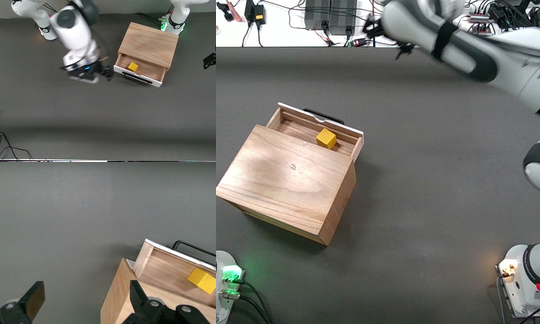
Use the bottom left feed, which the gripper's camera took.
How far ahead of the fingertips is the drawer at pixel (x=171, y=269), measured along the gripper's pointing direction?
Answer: about 11.8 inches
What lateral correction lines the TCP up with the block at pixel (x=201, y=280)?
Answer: 12.6 inches right
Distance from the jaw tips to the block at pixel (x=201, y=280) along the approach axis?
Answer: about 10.2 inches
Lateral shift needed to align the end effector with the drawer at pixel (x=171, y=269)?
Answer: 9.8 inches right
